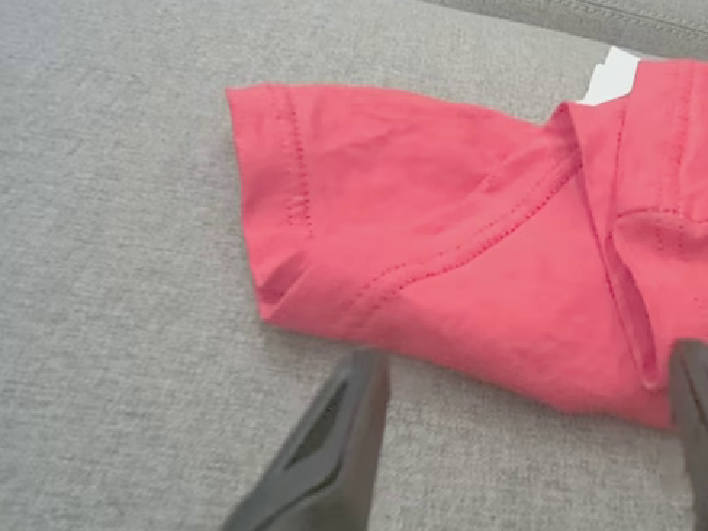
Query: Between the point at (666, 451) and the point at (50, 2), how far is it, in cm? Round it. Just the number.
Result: 26
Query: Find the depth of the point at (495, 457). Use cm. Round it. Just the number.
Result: 15
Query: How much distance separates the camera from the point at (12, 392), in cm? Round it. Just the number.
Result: 16
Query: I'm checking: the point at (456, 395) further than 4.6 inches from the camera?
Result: Yes.
